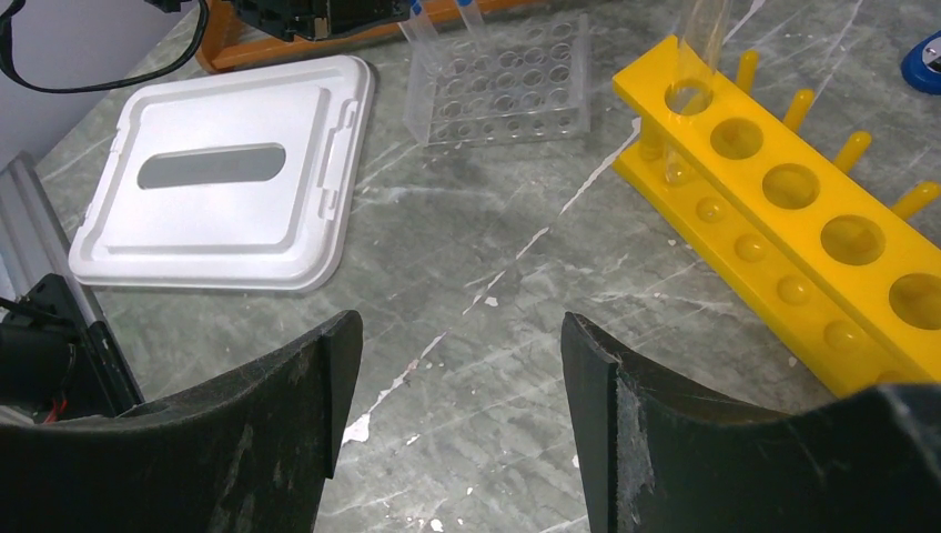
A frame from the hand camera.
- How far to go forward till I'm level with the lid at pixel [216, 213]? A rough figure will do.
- 0.21 m.
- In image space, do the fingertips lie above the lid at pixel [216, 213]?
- Nope.
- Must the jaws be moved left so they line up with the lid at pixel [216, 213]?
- Yep.
